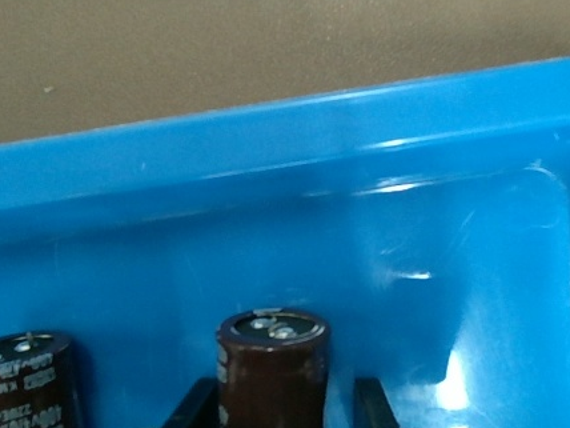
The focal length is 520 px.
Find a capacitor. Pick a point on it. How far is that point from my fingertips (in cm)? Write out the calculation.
Where the fingertips would meet: pixel (288, 423), depth ~ 16.4 cm
Capacitor: pixel (273, 350), depth ~ 11.7 cm
Forward = object depth - fingertip depth = 11.7 - 16.4 = -4.7 cm
Right of the fingertips ~ 0.0 cm
Down from the fingertips ~ -3.5 cm
Straight-line distance = sqrt(forward**2 + right**2 + down**2) = sqrt((-4.7)**2 + 0.0**2 + (-3.5)**2) = 5.9 cm
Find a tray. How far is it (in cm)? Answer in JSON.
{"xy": [510, 239], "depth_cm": 14.7}
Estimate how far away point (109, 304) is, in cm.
15.1
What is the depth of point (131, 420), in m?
0.157
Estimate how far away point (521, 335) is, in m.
0.151
